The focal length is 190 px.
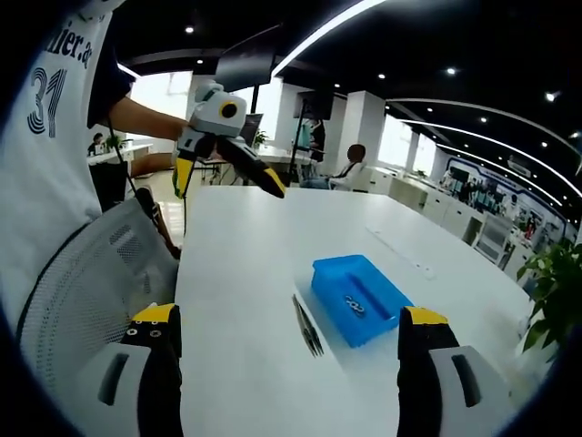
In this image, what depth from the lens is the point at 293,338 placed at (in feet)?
0.79

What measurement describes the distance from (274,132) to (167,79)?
9.966 ft

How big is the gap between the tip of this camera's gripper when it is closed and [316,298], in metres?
0.22

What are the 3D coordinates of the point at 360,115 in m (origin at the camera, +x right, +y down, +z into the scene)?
(1.522, -2.427, 3.678)

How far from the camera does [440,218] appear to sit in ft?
6.88

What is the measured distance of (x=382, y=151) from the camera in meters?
4.56

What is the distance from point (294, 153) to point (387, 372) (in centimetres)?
210.4

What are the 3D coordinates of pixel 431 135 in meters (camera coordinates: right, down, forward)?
(4.593, -2.898, 4.678)

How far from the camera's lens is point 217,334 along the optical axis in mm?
222

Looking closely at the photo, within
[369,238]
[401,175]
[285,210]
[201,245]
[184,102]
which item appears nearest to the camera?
[201,245]

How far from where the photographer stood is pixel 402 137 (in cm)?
463.4

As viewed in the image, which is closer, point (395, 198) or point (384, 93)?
point (395, 198)

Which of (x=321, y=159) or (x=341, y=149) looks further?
(x=341, y=149)

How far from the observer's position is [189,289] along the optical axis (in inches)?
11.17

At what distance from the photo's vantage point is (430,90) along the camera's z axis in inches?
92.45

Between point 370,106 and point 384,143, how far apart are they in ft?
4.00

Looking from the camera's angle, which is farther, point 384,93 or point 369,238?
point 384,93

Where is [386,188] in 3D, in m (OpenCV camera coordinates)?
(1.643, -0.604, 3.058)

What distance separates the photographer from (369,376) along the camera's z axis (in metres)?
0.19

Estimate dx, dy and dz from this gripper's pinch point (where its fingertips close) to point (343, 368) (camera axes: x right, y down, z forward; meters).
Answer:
(0.064, 0.137, 0.075)

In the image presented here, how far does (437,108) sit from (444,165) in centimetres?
262.1

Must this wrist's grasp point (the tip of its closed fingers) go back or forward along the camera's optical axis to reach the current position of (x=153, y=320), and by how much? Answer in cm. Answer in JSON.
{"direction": "back", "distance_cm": 5.2}

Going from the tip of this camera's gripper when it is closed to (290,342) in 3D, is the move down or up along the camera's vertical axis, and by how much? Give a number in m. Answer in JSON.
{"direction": "down", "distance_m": 0.109}

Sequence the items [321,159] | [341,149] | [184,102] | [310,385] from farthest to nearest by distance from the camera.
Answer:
[341,149]
[184,102]
[321,159]
[310,385]

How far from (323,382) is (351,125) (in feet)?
15.63

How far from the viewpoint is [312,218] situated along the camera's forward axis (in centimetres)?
66.4

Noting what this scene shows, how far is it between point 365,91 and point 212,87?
4588 millimetres
